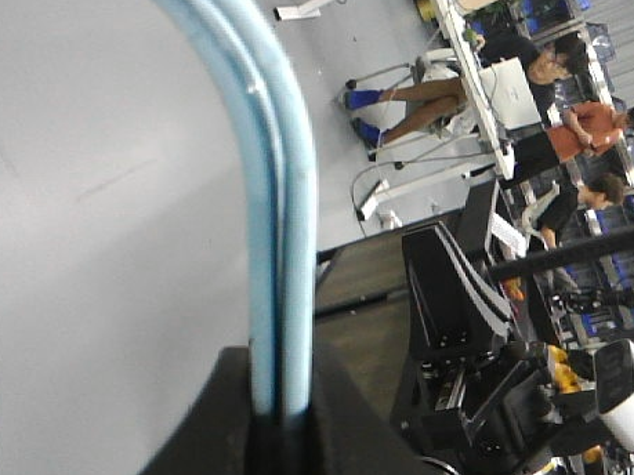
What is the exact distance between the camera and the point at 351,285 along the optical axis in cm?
216.4

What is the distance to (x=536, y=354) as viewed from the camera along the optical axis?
411 millimetres

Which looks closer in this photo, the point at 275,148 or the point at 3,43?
the point at 275,148

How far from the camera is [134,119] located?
71.81 inches

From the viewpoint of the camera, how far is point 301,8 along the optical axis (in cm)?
330.7

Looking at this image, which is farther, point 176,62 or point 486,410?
point 176,62

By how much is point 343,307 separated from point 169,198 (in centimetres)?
59.3

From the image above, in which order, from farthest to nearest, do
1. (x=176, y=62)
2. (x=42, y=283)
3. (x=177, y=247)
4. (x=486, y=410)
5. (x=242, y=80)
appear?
(x=176, y=62), (x=177, y=247), (x=42, y=283), (x=486, y=410), (x=242, y=80)

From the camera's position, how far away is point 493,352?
1.269ft

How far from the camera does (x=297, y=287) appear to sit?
9.7 centimetres

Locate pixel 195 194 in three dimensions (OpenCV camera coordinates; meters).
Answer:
(-0.360, -0.129, 2.000)

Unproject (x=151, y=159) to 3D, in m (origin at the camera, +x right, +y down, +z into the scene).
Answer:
(-0.454, -0.214, 1.840)

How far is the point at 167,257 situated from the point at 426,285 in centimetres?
144.8

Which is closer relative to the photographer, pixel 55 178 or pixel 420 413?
pixel 420 413

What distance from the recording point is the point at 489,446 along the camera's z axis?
1.409ft

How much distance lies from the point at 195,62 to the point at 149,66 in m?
0.283

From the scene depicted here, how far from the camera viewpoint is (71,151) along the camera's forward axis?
1551 millimetres

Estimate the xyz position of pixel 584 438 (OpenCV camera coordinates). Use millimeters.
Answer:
(159, 120, 426)

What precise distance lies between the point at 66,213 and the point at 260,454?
1.479 meters

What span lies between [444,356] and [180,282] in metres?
1.495

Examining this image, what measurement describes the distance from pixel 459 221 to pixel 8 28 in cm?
139.6

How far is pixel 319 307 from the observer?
2.096m

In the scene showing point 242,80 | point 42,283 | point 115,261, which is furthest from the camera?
point 115,261
